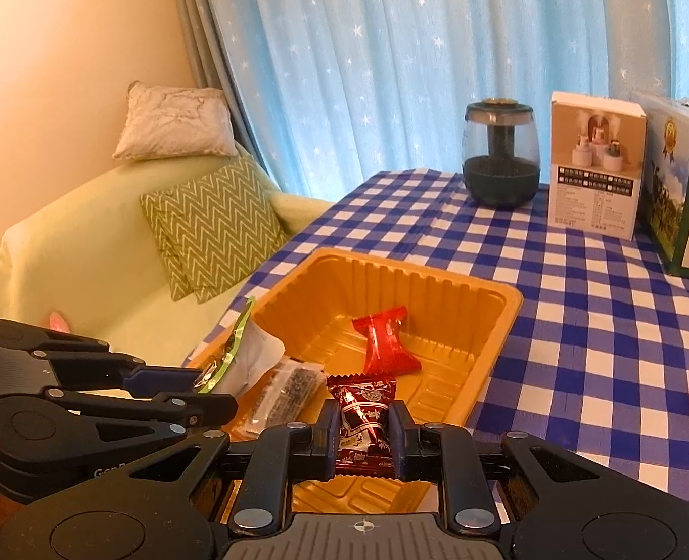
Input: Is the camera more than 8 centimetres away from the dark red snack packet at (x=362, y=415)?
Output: yes
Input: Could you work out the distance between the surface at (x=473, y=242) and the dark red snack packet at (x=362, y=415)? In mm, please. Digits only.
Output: 390
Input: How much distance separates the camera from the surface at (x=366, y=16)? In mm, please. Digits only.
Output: 792
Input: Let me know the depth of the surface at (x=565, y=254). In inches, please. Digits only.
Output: 16.4
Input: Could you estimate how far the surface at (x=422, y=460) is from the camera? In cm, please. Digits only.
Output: 8.8
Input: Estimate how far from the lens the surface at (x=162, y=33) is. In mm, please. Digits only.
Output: 1197
